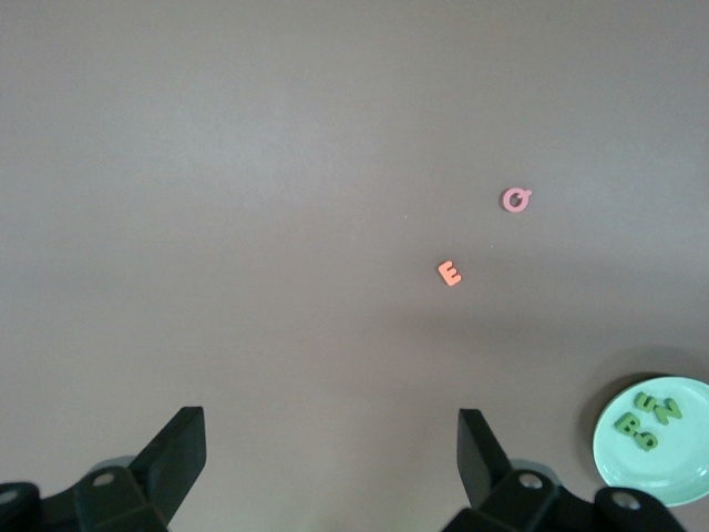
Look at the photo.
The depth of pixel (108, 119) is 60 centimetres.
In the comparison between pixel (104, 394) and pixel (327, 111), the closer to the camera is pixel (327, 111).
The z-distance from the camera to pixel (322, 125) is 58 centimetres.
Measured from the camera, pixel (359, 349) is 63 centimetres away.
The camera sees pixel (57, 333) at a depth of 66 centimetres.
